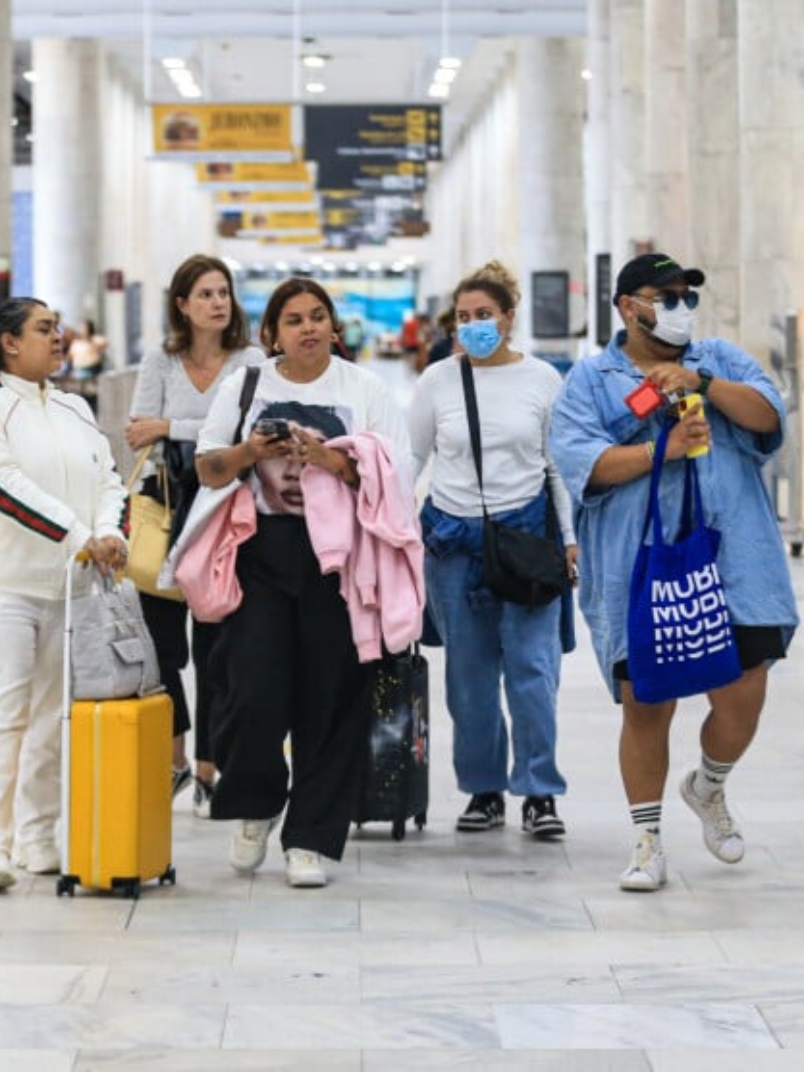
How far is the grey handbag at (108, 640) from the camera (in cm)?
689.5
